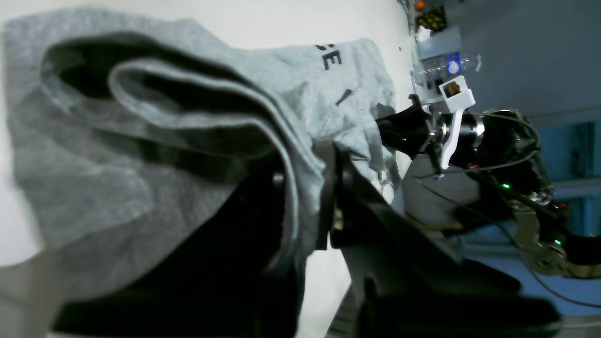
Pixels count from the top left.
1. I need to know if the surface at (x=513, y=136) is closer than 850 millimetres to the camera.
Yes.
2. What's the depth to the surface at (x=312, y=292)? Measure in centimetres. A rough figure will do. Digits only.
26
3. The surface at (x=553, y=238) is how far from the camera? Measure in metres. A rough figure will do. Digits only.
0.40
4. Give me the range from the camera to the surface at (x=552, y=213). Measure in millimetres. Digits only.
394
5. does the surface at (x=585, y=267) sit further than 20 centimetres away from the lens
Yes.
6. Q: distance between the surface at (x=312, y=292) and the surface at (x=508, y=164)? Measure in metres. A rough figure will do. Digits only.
0.33
